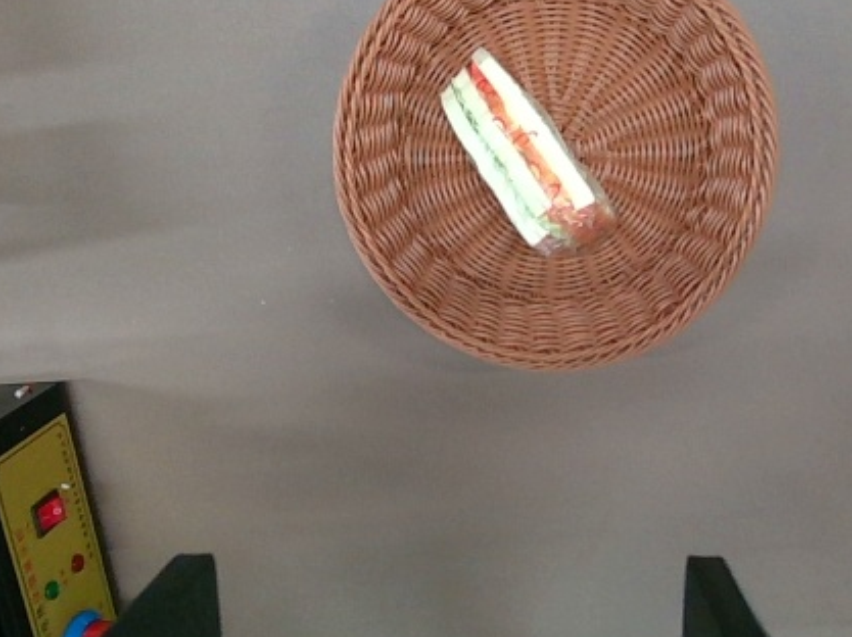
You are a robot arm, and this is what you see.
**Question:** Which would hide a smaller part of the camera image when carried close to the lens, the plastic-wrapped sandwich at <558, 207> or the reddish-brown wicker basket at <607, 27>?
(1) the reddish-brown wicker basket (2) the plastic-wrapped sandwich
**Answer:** 2

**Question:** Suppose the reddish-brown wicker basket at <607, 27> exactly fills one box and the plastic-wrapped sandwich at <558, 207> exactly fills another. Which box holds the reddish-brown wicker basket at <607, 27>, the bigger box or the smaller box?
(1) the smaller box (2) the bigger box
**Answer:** 2

